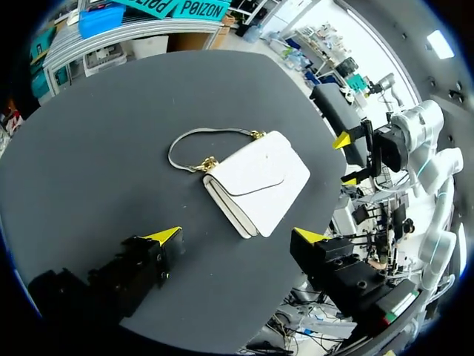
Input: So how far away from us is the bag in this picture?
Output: About 25.5 centimetres
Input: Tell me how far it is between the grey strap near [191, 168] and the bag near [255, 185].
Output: About 11.4 centimetres
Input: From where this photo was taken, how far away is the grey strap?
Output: About 26.7 centimetres
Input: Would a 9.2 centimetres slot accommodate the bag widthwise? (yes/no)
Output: No
